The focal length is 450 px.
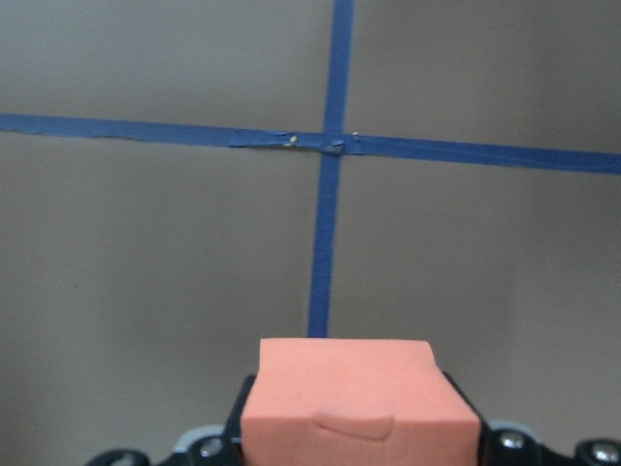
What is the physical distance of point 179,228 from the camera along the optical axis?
22.2cm

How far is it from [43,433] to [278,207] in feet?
0.535

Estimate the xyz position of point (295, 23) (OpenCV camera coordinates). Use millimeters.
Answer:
(-8, -103, 221)

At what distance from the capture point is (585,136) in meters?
0.214

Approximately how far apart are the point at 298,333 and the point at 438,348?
0.067m

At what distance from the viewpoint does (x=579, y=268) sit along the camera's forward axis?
0.213 meters

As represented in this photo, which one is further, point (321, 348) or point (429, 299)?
point (429, 299)

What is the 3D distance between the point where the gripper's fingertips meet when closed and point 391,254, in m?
0.079

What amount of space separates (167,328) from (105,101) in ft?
0.385

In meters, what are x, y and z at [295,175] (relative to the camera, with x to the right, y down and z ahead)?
(-0.008, -0.029, 0.220)

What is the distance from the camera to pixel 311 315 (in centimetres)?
21.8

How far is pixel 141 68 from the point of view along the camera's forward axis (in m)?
0.224

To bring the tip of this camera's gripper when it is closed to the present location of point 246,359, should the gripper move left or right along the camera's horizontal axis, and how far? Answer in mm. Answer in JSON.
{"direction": "left", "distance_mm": 44}

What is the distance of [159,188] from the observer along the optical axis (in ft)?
0.731

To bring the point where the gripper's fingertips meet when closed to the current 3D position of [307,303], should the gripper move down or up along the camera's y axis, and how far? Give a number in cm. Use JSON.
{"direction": "up", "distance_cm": 2.4}

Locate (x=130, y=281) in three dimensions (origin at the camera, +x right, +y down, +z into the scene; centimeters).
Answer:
(-9.0, 2.3, 22.3)

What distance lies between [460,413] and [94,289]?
0.603 ft

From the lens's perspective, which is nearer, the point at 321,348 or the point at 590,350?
the point at 321,348

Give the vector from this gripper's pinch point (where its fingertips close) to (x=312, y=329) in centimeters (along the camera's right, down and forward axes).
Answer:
(-1.2, -1.2, 5.8)

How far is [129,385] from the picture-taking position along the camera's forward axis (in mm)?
222

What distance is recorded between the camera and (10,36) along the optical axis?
0.228 meters

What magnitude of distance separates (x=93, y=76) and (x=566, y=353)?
267mm

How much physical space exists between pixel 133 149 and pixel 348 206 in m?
0.111

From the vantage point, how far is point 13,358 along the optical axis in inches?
8.85
